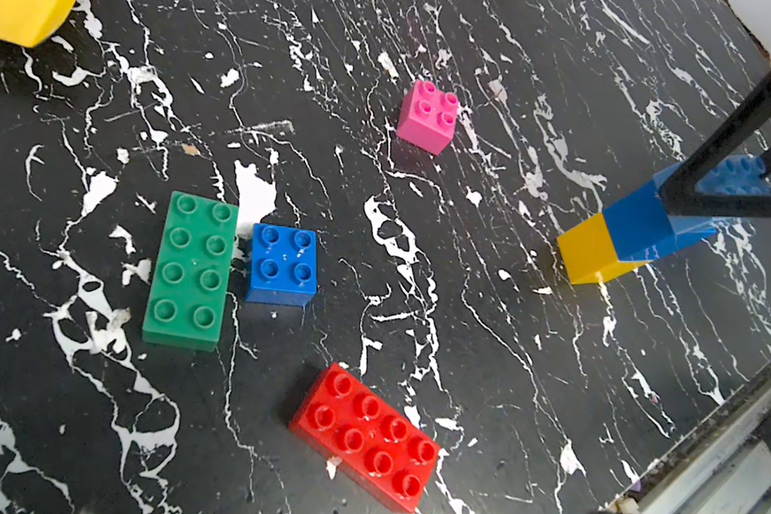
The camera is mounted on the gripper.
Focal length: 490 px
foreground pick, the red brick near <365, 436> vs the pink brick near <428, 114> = red brick
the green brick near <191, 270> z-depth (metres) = 0.216
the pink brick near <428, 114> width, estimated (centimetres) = 3.5
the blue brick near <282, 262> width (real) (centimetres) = 3.0
